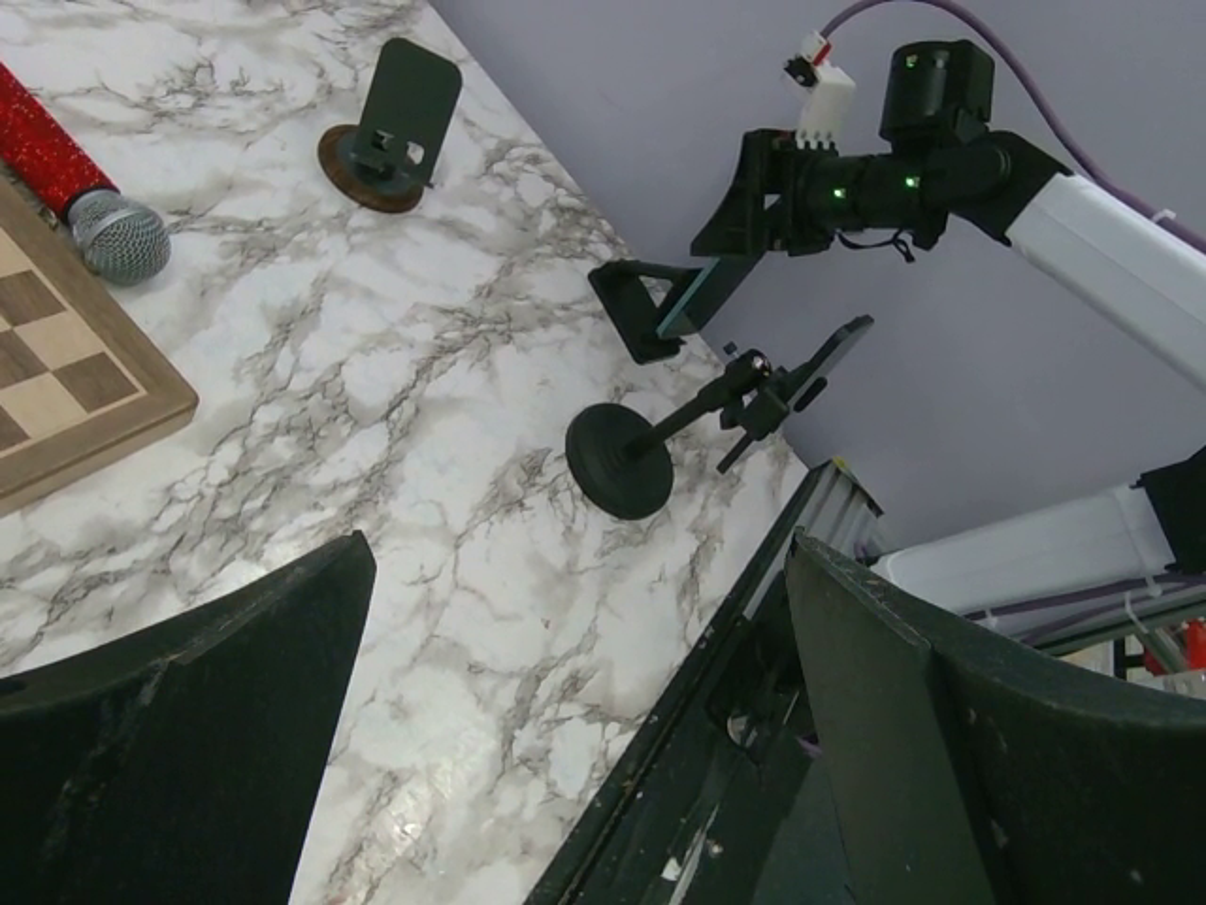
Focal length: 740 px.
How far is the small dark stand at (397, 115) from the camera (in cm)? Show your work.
Physical size ≈ 13.4 cm
Endpoints: (355, 201), (429, 53)
Size in pixels = √((429 − 355)² + (201 − 53)²) = 165 px
Depth = focal length × physical size ÷ size in pixels = 740 × 13.4 ÷ 165 = 60.1 cm
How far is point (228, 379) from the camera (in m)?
0.489
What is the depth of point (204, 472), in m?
0.453
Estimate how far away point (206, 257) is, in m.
0.518
